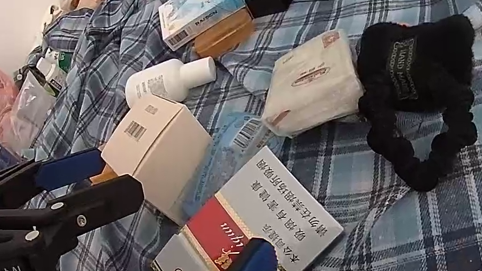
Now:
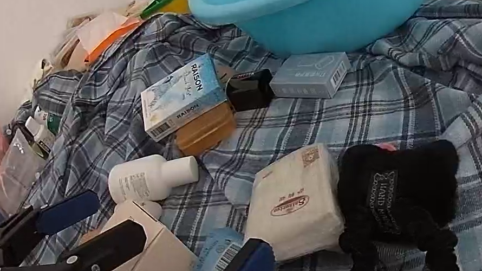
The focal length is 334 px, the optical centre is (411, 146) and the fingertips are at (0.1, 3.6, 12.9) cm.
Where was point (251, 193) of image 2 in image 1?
[271, 78]
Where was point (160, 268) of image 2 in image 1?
[178, 147]
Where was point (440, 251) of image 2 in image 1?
[458, 105]
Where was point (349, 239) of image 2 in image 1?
[368, 100]
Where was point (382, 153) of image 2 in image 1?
[400, 28]
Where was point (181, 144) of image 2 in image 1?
[199, 48]
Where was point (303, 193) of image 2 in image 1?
[324, 66]
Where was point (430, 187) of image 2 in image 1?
[448, 56]
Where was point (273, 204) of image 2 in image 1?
[293, 78]
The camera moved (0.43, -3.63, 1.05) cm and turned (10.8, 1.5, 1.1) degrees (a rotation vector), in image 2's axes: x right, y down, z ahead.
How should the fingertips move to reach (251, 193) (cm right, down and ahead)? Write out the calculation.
Same point in image 1: (271, 78)
Lens distortion: too large to triangulate
Depth by eye ≈ 21.6 cm
Right of the camera ≈ -11.3 cm
Down from the camera ≈ 3.4 cm
From the fingertips = (right, down, depth) - fingertips = (-11.3, 3.4, 21.6) - (0.1, 3.6, 12.9) = (-11.4, -0.2, 8.7) cm
Between the fingers? no
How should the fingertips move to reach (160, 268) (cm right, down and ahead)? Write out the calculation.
Same point in image 1: (178, 147)
Lens distortion: too large to triangulate
Depth by eye ≈ 14.0 cm
Right of the camera ≈ -14.2 cm
Down from the camera ≈ 6.9 cm
From the fingertips = (right, down, depth) - fingertips = (-14.2, 6.9, 14.0) - (0.1, 3.6, 12.9) = (-14.3, 3.3, 1.1) cm
Between the fingers? no
